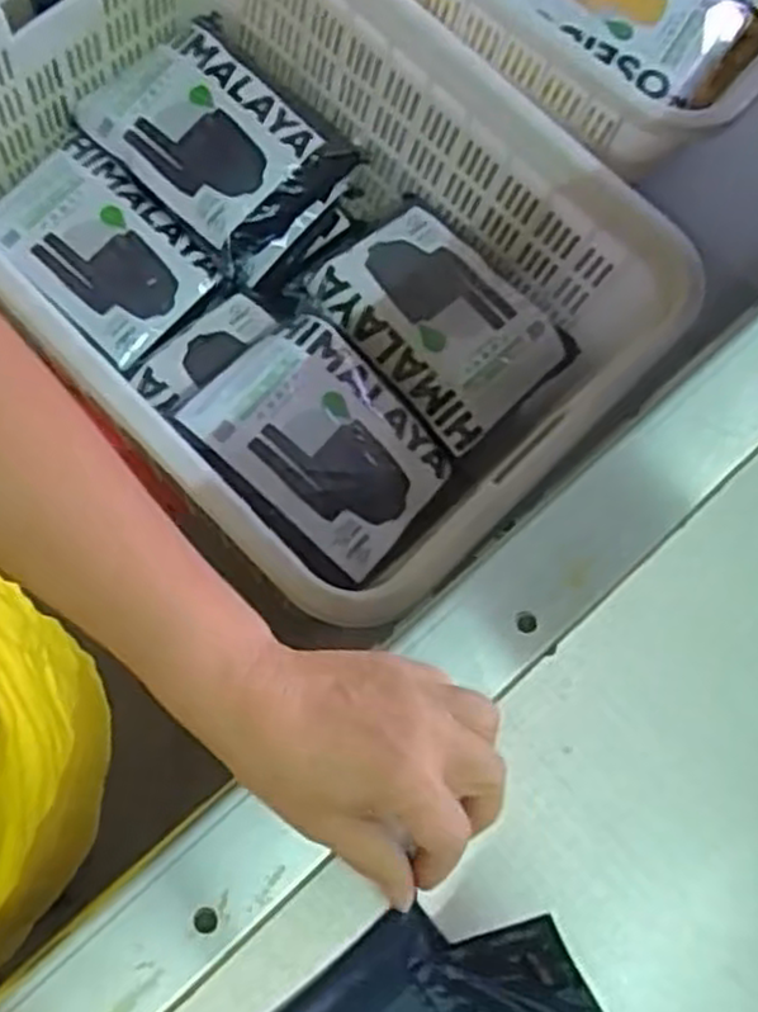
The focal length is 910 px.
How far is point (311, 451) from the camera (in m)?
1.030
